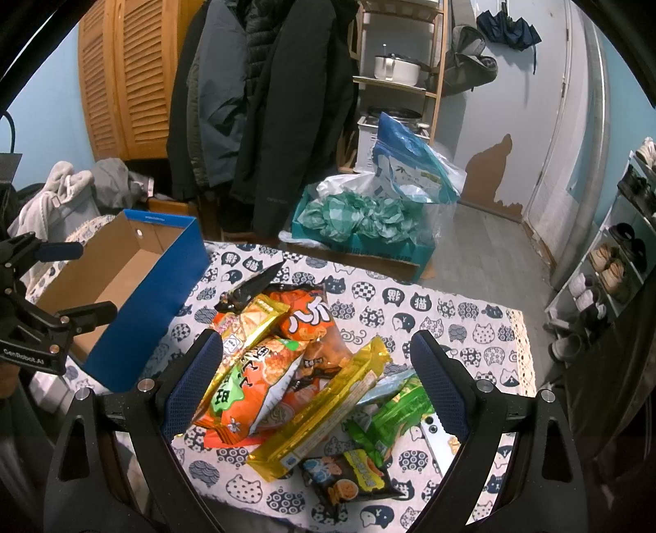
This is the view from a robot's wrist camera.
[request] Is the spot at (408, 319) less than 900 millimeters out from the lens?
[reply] yes
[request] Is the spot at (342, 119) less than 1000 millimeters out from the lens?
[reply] yes
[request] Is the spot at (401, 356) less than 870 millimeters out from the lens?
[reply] yes
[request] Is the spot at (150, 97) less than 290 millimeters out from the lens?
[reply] no
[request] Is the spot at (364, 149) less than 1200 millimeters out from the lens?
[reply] yes
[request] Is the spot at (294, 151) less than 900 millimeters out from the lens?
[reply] yes
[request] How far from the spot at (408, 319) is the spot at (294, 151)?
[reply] 409 millimeters
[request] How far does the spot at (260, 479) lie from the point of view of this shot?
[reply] 206 millimeters
